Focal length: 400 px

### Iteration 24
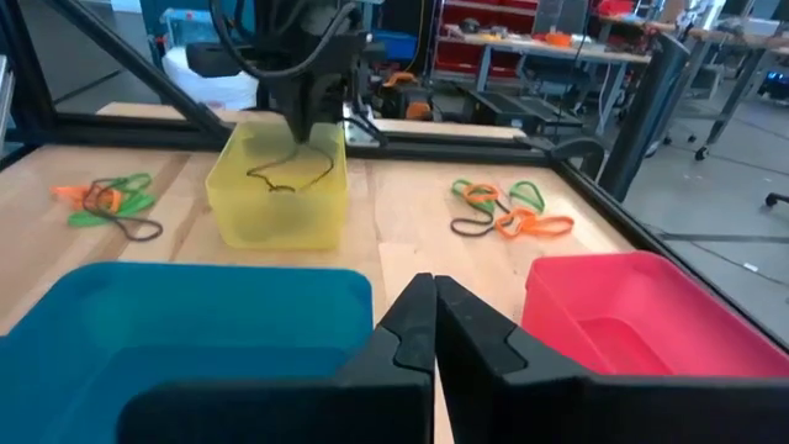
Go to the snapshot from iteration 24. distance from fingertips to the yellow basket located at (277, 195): 26.9 centimeters

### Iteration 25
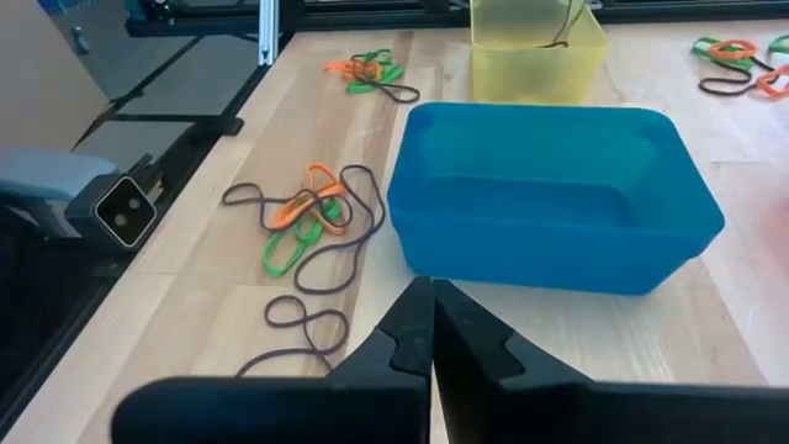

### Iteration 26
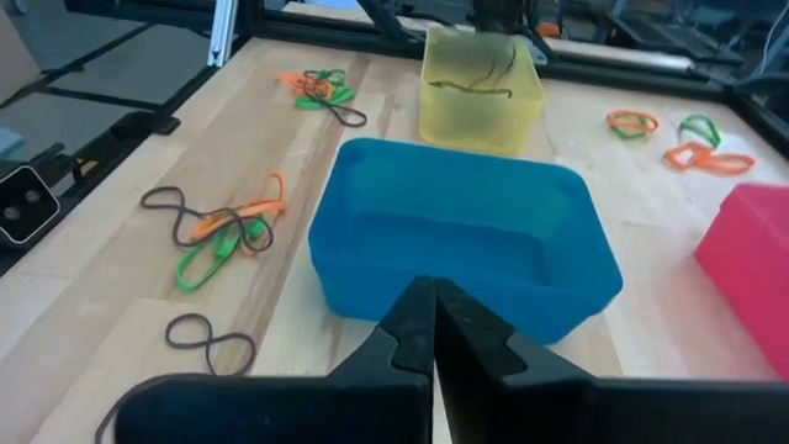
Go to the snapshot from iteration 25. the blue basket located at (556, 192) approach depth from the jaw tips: 22.2 centimeters

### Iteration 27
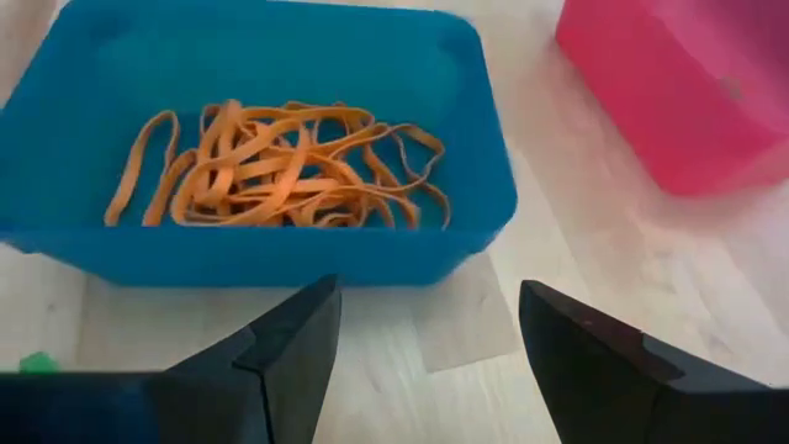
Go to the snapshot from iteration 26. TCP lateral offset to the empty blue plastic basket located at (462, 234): Right by 4.5 centimeters

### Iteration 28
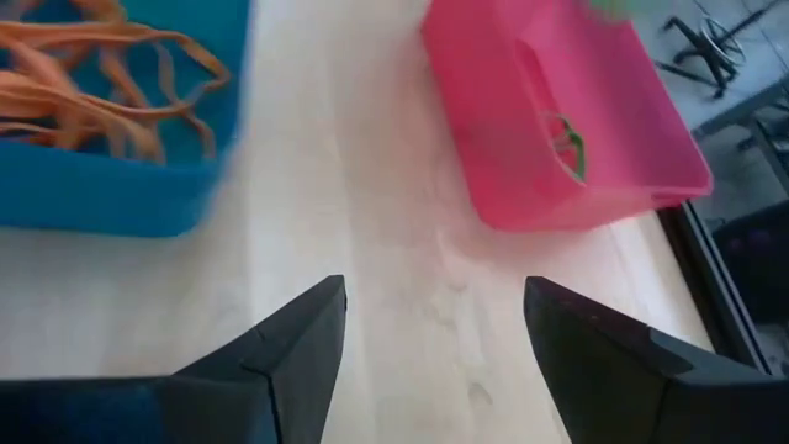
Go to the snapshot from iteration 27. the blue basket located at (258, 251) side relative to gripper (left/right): Left
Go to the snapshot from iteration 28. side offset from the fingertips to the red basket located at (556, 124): Right by 10.8 centimeters
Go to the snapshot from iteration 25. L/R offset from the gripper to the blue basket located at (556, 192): Right by 12.1 centimeters
